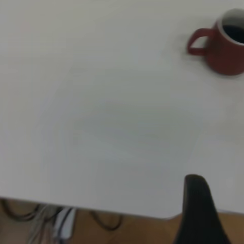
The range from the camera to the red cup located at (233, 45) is 0.49 m.
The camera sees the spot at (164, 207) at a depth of 0.47 m.
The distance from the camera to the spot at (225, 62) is 0.53 m.
